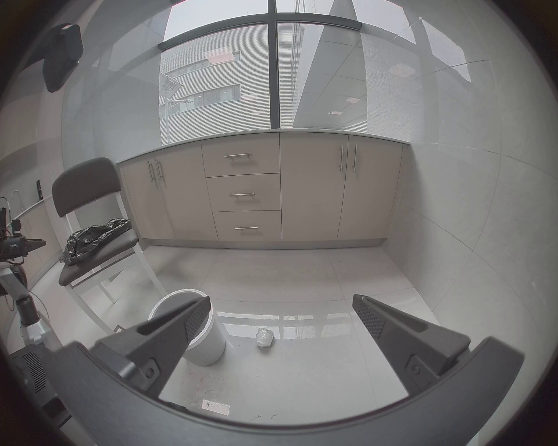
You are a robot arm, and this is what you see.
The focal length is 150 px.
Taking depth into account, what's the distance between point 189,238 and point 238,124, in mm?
1058 mm
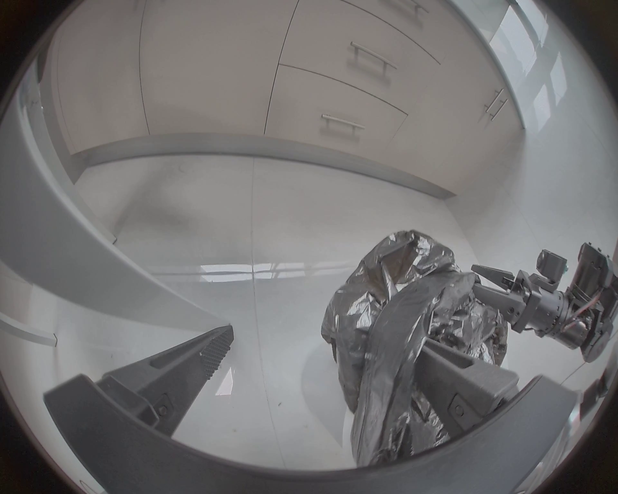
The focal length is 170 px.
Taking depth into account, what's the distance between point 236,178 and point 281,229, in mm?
240 mm
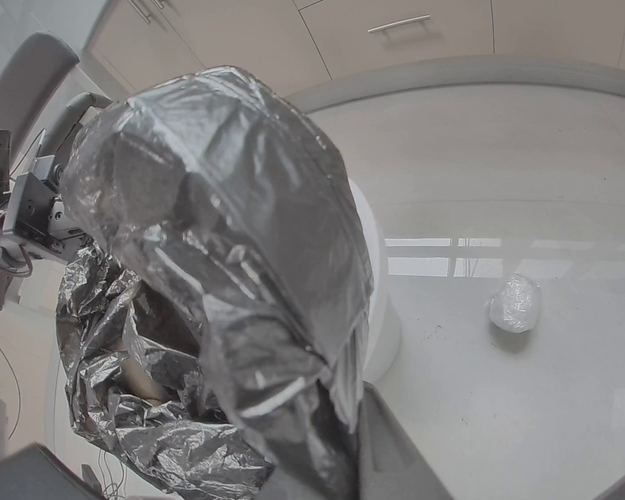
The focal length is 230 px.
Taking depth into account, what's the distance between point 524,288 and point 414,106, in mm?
568 mm
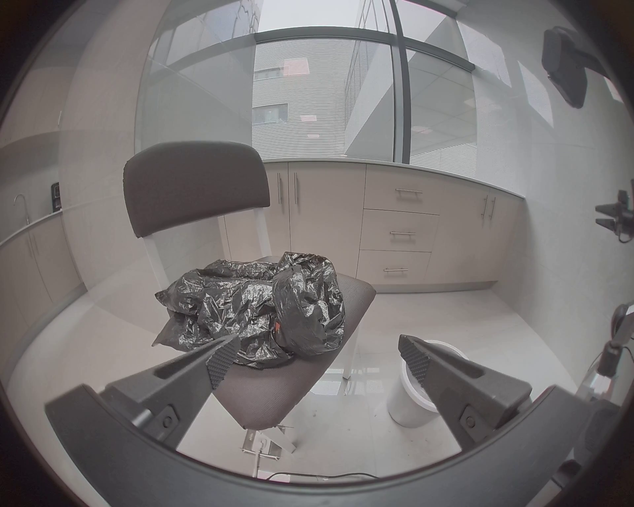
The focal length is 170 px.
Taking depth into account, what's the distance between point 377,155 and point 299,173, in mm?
813 mm
